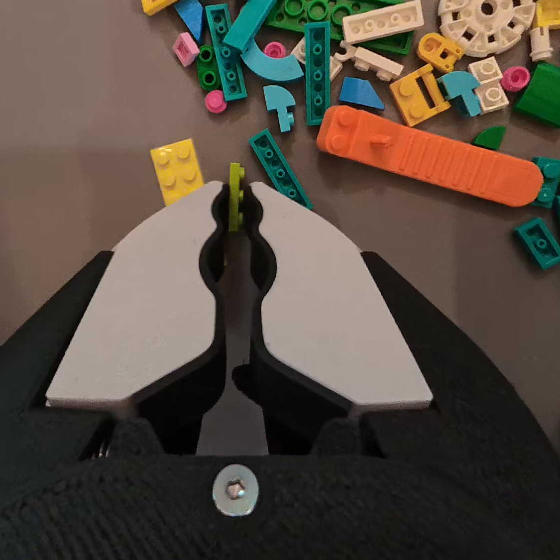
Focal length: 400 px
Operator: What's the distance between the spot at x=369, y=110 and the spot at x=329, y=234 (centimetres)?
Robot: They're about 6.0 cm apart.
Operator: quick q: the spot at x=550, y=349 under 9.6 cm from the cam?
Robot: No.
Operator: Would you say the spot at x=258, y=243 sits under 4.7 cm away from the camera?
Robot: No.
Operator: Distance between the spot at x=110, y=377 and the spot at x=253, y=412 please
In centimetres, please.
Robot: I'd say 10.9 cm.
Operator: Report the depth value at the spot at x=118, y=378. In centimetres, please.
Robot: 6.8 cm, roughly.
